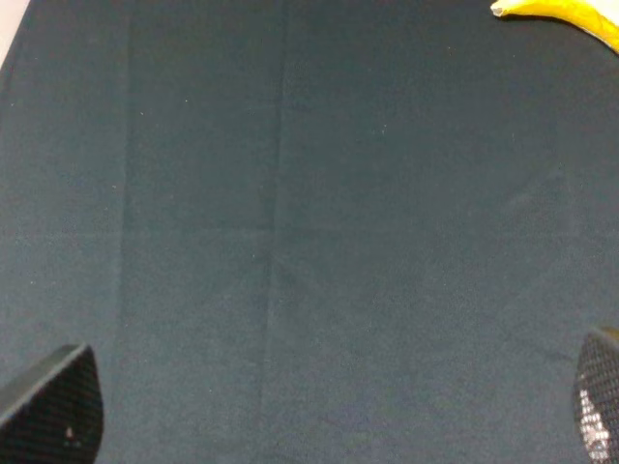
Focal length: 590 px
**Relative to the camera, is pixel <38, 138> farther off than pixel <237, 344>? Return JSON.**
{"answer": true}

**What distance separates pixel <327, 422> from the camera? (Unit: cm) Return JSON.**
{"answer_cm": 33.6}

**Camera distance of pixel <453, 351>? (Unit: cm) Return JSON.**
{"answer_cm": 35.9}

**depth of pixel <169, 442>
(Unit: cm) Return JSON.**
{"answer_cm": 32.9}

**What distance is pixel <486, 325> from the camera at? (Unit: cm) Return JSON.**
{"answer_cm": 36.8}

**what's the real distance pixel <339, 445> to pixel <327, 422>
(Unit: cm) Return JSON.**
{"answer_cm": 1.4}

**What's the camera depth reading for pixel <339, 445>? (Unit: cm) Return JSON.**
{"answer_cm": 33.0}

